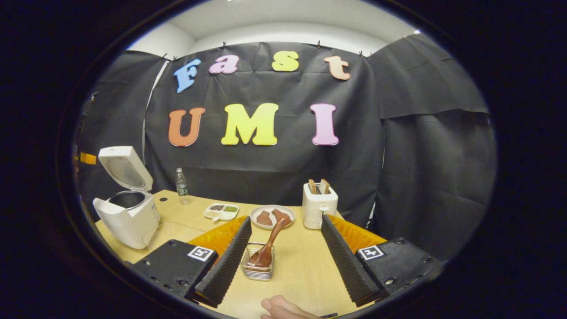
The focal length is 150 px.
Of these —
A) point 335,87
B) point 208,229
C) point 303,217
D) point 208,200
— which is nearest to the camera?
point 208,229

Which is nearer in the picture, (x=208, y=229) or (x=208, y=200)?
(x=208, y=229)

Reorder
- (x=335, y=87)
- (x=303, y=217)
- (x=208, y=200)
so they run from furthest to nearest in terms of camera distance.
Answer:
(x=335, y=87), (x=208, y=200), (x=303, y=217)

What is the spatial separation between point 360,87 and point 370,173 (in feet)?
2.424

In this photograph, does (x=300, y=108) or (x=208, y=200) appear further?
(x=300, y=108)

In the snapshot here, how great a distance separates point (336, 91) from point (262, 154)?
0.727 metres

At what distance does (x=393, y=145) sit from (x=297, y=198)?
77.0cm

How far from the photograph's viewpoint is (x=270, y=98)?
853mm

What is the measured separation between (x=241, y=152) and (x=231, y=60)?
86.9 cm

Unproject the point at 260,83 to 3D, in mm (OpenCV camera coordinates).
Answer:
(-168, -623, 840)

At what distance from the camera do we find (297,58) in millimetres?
829

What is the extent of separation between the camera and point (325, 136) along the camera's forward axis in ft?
2.776

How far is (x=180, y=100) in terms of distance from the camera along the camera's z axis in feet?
2.536

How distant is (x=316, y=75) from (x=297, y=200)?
1012mm

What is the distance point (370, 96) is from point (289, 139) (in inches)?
30.23

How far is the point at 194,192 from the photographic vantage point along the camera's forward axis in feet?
2.816

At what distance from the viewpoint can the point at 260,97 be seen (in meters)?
0.851

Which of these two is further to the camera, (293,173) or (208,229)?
(293,173)

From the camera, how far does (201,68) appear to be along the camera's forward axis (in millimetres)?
763

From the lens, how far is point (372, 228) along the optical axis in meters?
0.831

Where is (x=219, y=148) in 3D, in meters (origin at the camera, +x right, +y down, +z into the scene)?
(-0.430, -0.096, 0.862)

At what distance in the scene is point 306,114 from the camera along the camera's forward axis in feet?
2.802

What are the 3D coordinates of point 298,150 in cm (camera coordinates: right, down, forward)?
(8.7, -7.3, 85.9)
